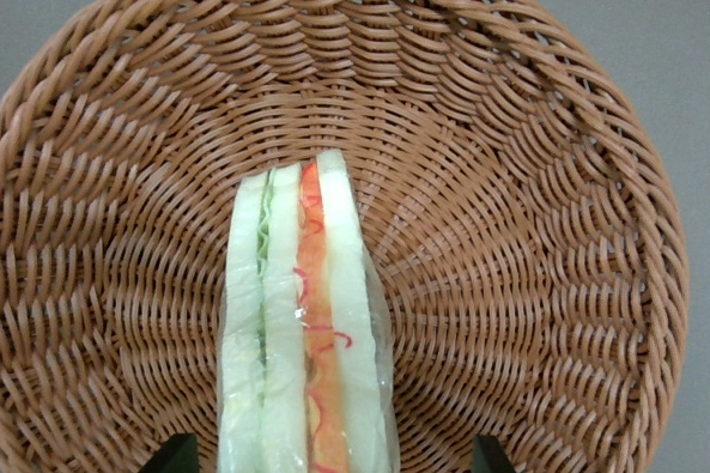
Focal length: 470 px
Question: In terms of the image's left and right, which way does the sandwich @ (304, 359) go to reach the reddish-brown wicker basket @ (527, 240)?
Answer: Right.

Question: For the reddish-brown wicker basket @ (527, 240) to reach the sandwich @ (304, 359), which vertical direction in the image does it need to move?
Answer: Down.

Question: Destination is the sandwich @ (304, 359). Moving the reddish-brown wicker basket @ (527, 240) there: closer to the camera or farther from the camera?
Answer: Closer.

